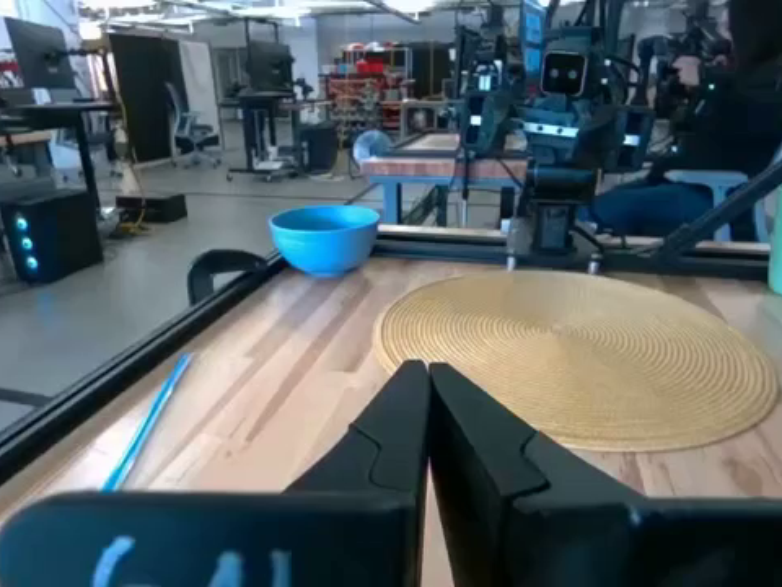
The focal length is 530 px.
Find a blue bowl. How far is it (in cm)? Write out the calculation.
Location: (323, 235)
Endpoints: (274, 241), (373, 241)
Span in pixels = 373 - 274 = 99 px
True span ≈ 13.2 cm
Distance from the camera = focal length * true span / span in pixels = 530 * 13.2 / 99 = 70.7 cm
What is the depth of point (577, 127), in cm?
52.5
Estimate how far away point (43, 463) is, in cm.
36.8
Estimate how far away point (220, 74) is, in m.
4.815
